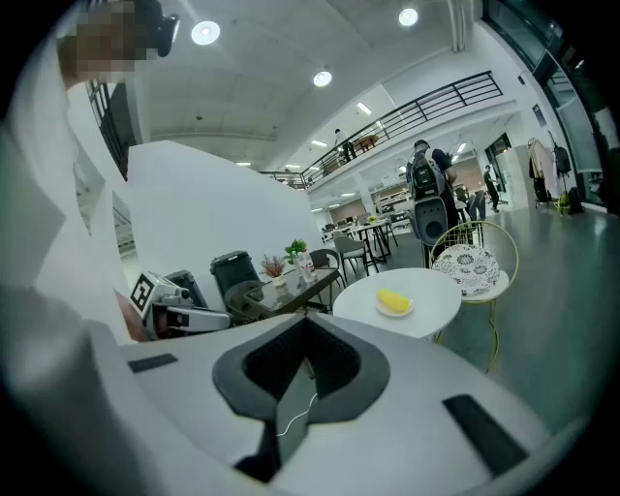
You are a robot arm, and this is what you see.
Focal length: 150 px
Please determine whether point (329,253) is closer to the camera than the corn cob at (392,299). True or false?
False.
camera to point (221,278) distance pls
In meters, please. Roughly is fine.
1.76 meters.
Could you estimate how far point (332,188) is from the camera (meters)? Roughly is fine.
5.71 meters.
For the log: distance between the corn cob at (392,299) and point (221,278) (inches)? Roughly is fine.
78 inches.
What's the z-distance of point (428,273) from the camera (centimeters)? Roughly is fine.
55 centimeters.
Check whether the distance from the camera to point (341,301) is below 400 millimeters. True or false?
False.
